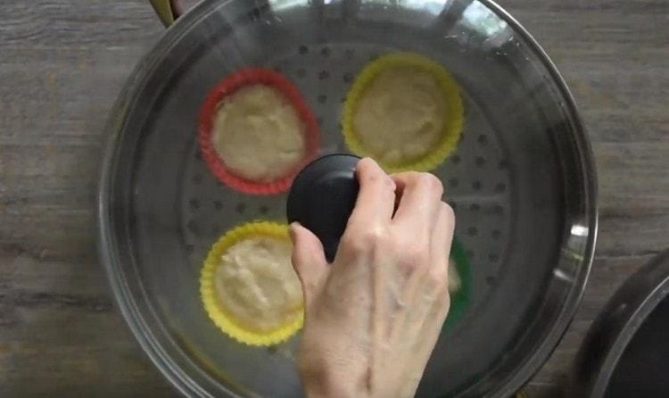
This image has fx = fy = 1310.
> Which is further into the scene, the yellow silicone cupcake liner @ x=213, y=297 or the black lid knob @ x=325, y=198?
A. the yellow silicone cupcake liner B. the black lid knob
A. the yellow silicone cupcake liner
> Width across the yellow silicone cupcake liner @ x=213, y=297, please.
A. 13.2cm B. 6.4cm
B. 6.4cm
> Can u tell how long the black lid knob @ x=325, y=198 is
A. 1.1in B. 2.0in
B. 2.0in
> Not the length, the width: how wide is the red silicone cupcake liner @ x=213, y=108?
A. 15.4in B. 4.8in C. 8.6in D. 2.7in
D. 2.7in
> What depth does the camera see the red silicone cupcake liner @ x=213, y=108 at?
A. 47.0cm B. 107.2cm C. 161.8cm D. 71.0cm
D. 71.0cm
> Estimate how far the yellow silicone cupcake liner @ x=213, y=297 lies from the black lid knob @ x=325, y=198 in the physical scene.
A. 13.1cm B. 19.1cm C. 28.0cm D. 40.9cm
A. 13.1cm
